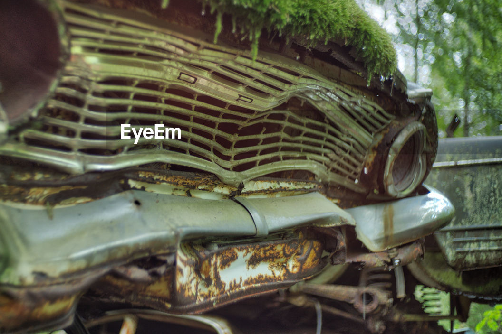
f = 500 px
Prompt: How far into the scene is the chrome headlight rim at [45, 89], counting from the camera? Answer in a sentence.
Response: Relative to the camera, the chrome headlight rim at [45, 89] sits at a depth of 0.746 m.

